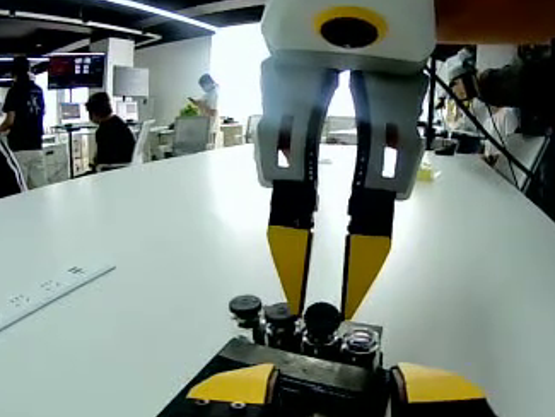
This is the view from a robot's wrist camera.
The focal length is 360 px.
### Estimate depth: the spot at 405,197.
0.17 m

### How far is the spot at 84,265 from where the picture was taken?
0.38 m

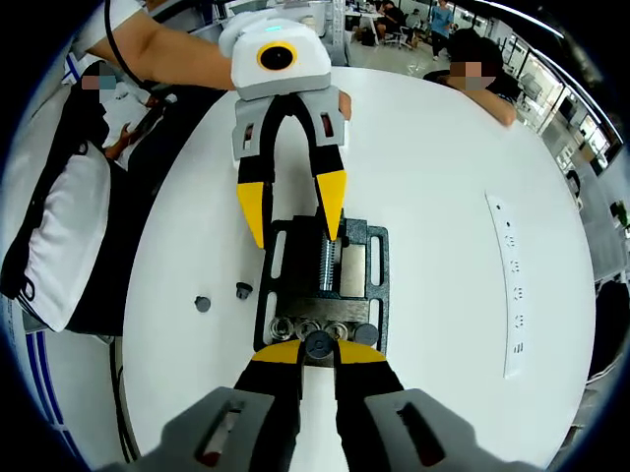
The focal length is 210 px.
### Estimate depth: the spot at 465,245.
0.23 m

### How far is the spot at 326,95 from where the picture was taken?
0.14 m

